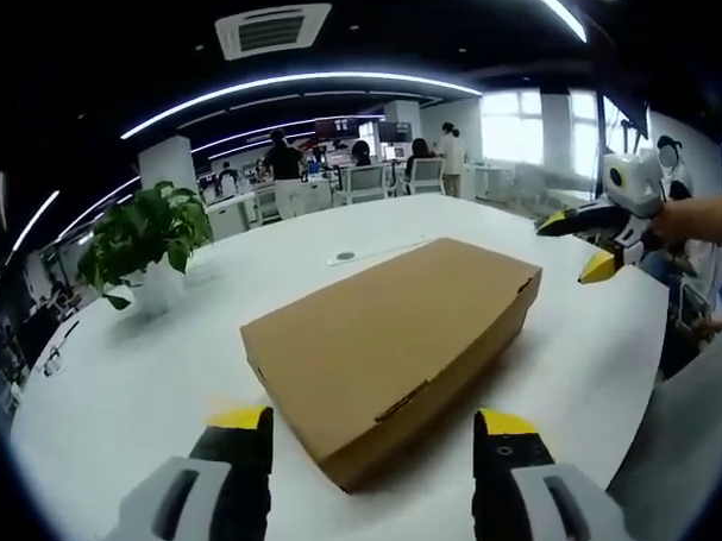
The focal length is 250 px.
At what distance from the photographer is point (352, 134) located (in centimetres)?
300.5

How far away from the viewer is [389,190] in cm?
312.5

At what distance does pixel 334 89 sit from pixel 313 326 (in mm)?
5502

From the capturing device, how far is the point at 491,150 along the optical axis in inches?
161.64

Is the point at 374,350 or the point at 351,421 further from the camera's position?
the point at 374,350

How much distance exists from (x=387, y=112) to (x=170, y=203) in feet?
20.744

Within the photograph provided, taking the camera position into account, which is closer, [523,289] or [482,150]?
[523,289]

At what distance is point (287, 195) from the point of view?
2.665 m

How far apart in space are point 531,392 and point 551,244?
52.5 centimetres

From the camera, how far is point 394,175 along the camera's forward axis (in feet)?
11.181

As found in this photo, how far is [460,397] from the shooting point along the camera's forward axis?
0.696 ft

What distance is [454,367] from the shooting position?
0.509 feet

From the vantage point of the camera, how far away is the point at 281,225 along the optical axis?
973mm

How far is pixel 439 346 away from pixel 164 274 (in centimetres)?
57.2

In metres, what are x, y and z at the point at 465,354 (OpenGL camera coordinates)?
(0.074, -0.059, -0.160)

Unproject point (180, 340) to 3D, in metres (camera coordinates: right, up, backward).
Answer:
(-0.328, -0.115, -0.352)

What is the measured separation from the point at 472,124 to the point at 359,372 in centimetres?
575.4

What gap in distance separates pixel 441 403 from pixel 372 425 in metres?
0.083

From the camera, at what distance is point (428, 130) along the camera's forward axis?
5.373 meters

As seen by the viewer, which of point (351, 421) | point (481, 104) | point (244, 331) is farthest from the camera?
point (481, 104)

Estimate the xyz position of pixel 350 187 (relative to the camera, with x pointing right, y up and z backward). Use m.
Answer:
(-0.121, 0.896, -2.592)

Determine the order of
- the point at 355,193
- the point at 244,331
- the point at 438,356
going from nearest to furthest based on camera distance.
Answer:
the point at 438,356 → the point at 244,331 → the point at 355,193

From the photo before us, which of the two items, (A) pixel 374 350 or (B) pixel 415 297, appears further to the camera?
(B) pixel 415 297
